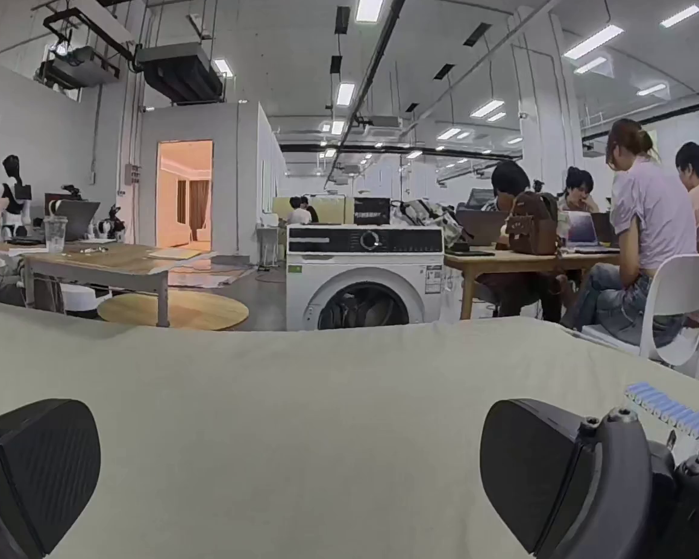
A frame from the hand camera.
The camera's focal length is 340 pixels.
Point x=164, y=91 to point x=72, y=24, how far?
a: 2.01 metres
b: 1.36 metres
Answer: a
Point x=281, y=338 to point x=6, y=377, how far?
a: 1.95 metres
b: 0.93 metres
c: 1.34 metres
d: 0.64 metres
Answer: d
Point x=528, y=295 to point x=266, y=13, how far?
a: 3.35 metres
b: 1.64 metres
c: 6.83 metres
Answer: c
